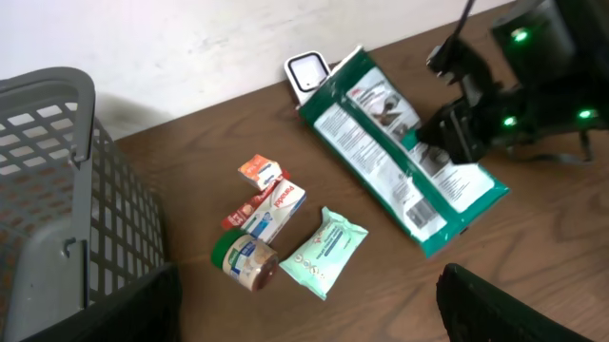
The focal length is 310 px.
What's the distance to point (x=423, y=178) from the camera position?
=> 0.443 m
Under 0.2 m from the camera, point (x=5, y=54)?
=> nope
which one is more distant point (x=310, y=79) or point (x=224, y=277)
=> point (x=310, y=79)
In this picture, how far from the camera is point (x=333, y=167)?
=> 0.600 m
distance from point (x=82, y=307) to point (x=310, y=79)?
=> 0.529 m
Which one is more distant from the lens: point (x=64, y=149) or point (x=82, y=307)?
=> point (x=64, y=149)
